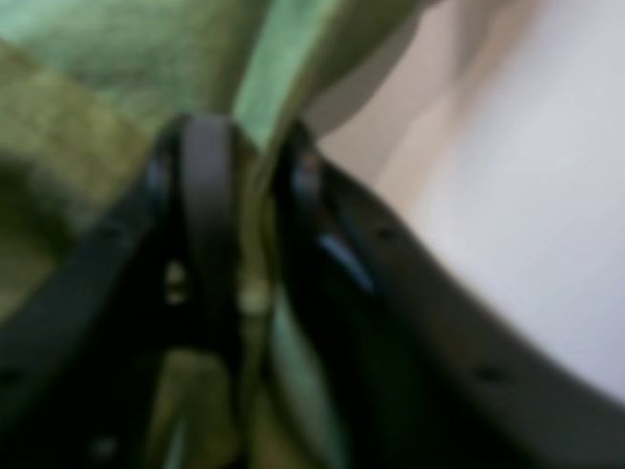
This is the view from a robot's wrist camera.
> From where this photo was taken, how far away is the spot at (546, 16), in cm? Digits only.
10.6
> If I'm looking through this camera, how far away is the spot at (375, 257), in cm? Digits only.
7.9
> How far off is the spot at (226, 378) from whoever took this picture, in cm? Digits only.
10.0
> i need the depth for the spot at (617, 27)
(Unit: cm) Digits only.
10.5
